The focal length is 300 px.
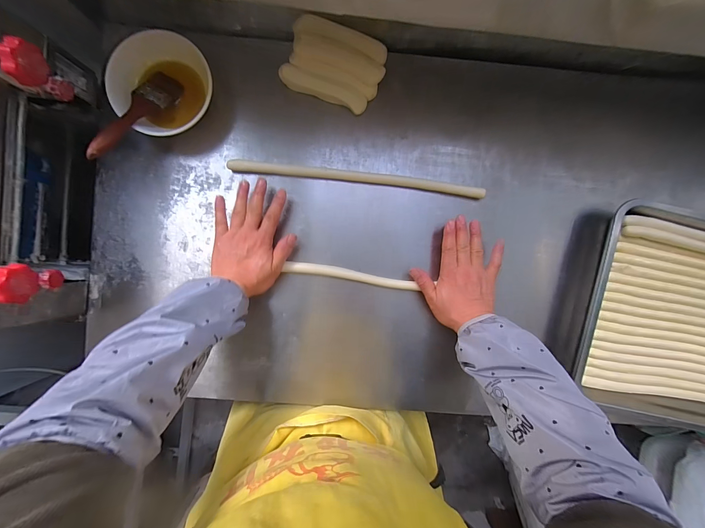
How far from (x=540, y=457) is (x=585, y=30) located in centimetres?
47.6

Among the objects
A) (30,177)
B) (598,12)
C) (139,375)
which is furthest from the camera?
(30,177)

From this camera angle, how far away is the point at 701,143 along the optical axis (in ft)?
1.651

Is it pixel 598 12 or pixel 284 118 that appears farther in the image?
pixel 284 118

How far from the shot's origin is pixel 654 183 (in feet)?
1.651

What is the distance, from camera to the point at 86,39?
48.2 centimetres

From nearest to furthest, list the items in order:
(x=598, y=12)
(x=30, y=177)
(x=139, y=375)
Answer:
(x=139, y=375) → (x=598, y=12) → (x=30, y=177)

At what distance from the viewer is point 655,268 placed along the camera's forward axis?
49.2cm

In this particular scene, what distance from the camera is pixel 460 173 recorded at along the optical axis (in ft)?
1.645

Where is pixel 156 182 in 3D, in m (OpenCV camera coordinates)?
(-0.321, -0.135, 0.486)

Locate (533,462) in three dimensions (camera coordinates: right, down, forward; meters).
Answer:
(0.195, 0.214, 0.320)

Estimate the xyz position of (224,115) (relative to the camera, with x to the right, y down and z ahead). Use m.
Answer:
(-0.212, -0.246, 0.490)

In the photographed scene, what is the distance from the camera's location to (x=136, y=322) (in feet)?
1.037

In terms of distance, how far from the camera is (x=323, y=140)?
0.492m

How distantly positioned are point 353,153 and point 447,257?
0.230 metres

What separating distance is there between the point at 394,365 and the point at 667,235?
0.508 metres

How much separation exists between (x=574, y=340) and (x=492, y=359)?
0.851ft

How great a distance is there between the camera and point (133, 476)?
24.6 centimetres

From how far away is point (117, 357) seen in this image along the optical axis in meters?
0.279

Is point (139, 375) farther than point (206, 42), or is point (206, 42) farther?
point (206, 42)

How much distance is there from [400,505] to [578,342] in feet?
1.479

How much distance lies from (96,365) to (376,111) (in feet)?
1.610
